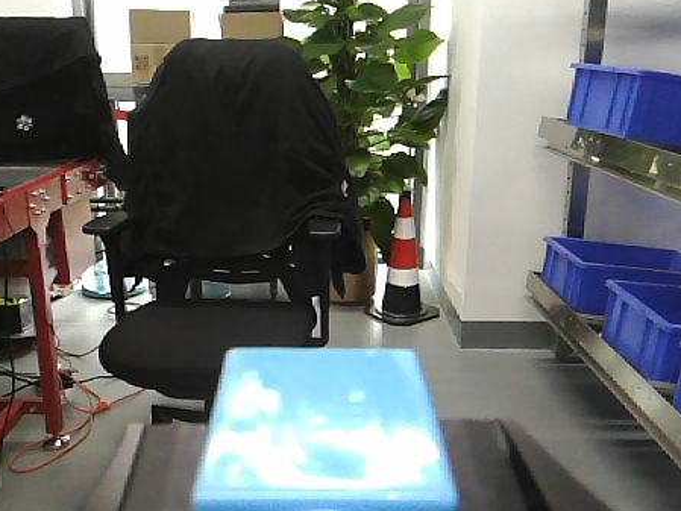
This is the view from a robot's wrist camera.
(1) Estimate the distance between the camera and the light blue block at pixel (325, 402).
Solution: That's 9 cm.
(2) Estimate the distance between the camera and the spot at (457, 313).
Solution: That's 288 cm.
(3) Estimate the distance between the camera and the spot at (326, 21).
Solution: That's 302 cm.
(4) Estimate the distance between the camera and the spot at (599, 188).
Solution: That's 264 cm.
